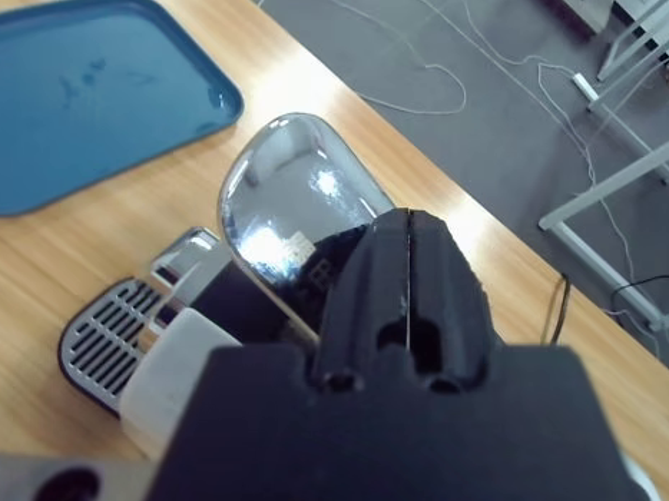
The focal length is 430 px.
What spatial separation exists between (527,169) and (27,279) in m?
2.005

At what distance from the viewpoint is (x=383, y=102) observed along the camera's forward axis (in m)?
1.715

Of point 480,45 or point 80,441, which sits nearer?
point 80,441

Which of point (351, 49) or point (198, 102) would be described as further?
point (351, 49)

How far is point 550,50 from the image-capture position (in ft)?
8.558

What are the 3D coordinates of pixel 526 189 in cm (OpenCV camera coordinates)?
(87.2, -27.8, 184.5)

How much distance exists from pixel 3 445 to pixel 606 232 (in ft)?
7.436

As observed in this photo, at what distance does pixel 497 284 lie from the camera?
471mm

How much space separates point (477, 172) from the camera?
1759mm

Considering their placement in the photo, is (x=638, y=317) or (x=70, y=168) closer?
(x=70, y=168)

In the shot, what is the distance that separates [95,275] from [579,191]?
7.319ft

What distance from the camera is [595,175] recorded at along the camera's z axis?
2150 mm

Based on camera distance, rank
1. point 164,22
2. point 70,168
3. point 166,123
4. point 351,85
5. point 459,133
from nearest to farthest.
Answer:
point 70,168 < point 166,123 < point 164,22 < point 351,85 < point 459,133

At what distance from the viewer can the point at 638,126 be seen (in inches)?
102.04

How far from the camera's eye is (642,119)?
2.681 m

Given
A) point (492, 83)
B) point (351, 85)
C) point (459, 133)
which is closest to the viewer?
point (351, 85)

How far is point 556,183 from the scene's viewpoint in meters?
1.968

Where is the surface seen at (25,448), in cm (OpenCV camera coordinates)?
(-17.9, 11.6, 27.0)

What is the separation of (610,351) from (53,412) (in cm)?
56.0

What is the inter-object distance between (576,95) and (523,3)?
2.607ft

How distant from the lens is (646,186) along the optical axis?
232.1cm

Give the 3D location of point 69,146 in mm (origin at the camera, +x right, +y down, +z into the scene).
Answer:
(-203, -81, 357)

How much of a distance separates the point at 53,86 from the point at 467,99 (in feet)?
6.263
